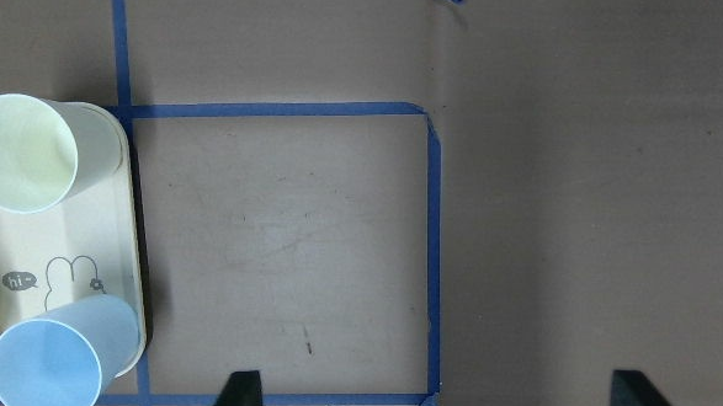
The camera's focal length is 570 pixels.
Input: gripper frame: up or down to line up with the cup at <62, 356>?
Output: down
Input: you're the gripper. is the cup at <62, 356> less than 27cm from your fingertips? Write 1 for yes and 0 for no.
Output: 0
